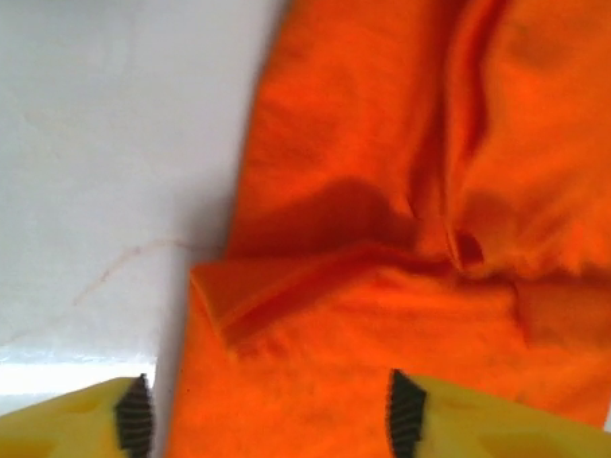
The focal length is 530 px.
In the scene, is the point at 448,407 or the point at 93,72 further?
the point at 93,72

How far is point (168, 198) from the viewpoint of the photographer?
166 millimetres

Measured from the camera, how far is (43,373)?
0.558ft

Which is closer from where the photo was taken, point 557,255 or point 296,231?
point 296,231

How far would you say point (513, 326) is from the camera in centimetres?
24.5

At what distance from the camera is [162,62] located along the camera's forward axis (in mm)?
149

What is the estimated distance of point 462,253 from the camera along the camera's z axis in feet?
0.644

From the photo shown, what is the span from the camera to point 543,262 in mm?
241

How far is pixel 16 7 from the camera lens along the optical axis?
0.420 feet

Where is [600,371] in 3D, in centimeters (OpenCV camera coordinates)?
(15.4, 7.4, 29.3)

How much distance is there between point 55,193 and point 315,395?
127 mm

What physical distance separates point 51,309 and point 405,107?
0.134 meters

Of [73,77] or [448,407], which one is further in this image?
[73,77]

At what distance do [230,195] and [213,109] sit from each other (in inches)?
1.16

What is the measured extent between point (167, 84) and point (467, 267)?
0.122 metres

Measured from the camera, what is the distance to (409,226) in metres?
0.199

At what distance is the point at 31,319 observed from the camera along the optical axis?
161 millimetres

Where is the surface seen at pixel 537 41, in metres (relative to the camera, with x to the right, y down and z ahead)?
(0.079, -0.064, 0.184)

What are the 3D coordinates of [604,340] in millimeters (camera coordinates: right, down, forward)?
(135, 50, 253)

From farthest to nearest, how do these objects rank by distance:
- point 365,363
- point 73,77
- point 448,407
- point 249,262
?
point 365,363, point 249,262, point 73,77, point 448,407

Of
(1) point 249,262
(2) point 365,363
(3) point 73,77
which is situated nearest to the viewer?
(3) point 73,77

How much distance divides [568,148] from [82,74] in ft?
0.599

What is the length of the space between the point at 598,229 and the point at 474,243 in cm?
9.1
